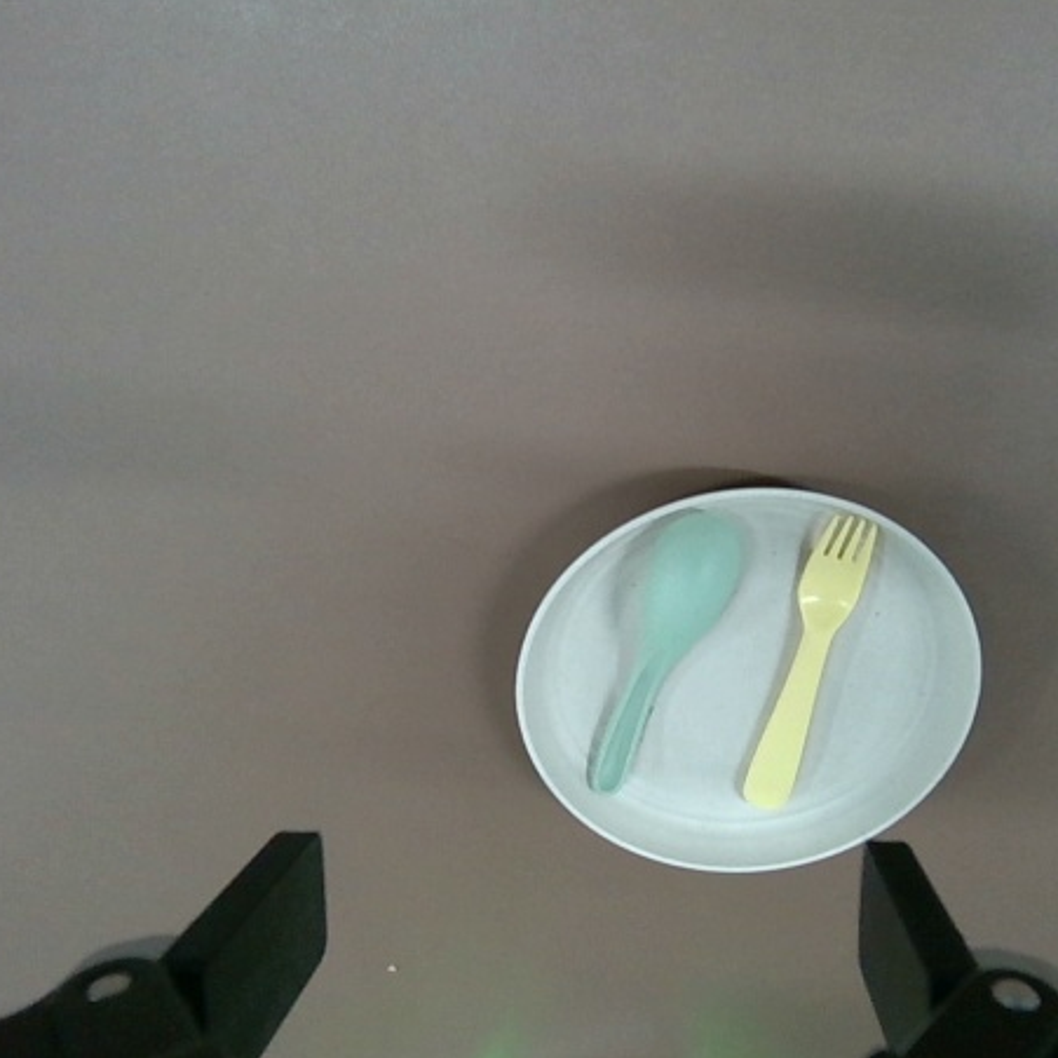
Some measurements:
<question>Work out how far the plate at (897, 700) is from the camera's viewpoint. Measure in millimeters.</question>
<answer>Maybe 416 mm.</answer>
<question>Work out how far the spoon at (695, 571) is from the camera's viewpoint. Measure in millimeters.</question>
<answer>Maybe 363 mm.</answer>
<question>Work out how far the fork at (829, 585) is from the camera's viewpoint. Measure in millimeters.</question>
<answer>Maybe 383 mm.</answer>
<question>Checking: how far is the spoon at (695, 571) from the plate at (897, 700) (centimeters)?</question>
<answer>Around 12.4 cm.</answer>
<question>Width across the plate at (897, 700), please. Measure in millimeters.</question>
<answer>Just about 198 mm.</answer>
